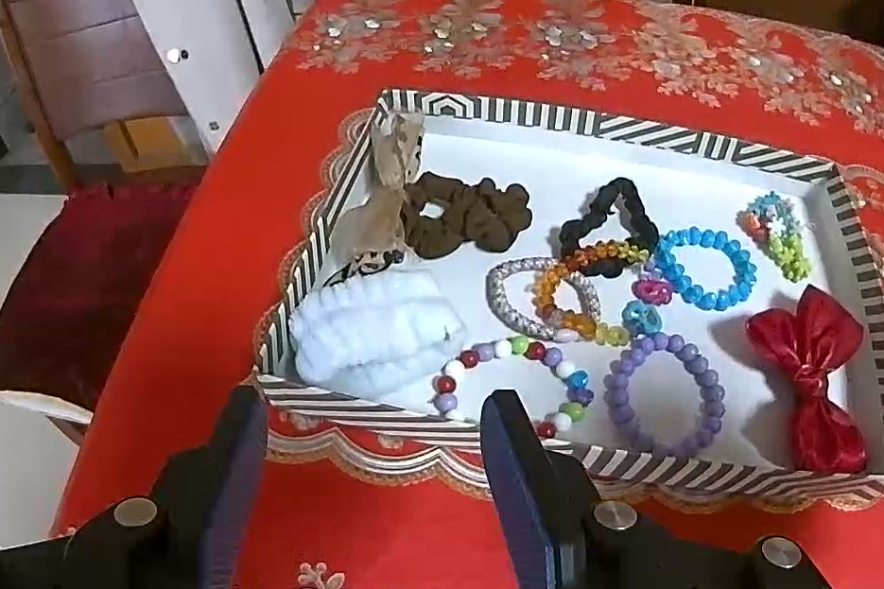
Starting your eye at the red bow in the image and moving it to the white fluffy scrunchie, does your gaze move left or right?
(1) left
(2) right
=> (1) left
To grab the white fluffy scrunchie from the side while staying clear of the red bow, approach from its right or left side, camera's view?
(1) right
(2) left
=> (2) left
